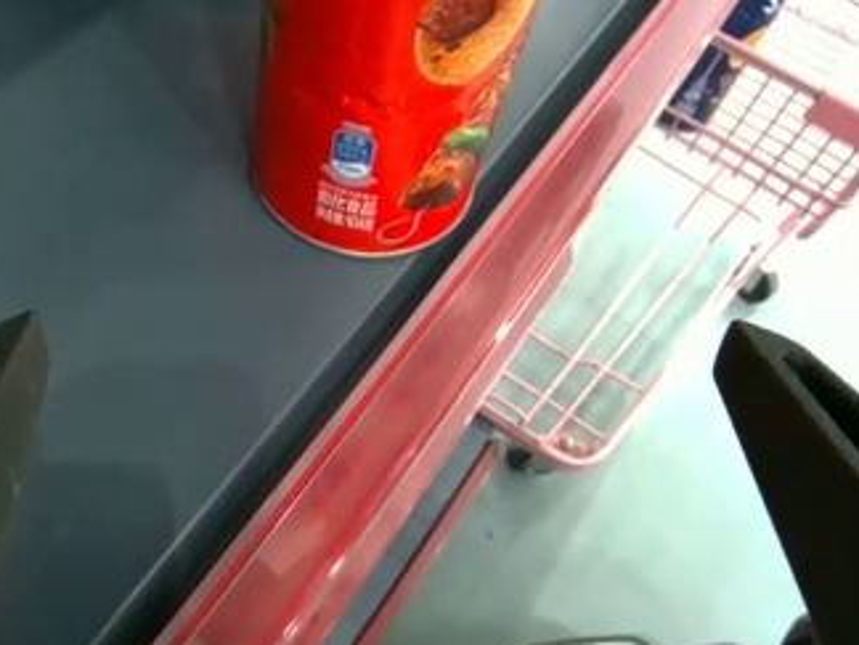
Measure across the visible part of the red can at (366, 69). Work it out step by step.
Actual size ≈ 5.9 cm
Opposite edges: (264, 63), (510, 78)
Size in the image = √((510 − 264)² + (78 − 63)²) = 246 px
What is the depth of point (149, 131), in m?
0.259
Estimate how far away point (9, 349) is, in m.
0.112
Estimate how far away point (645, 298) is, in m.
1.382
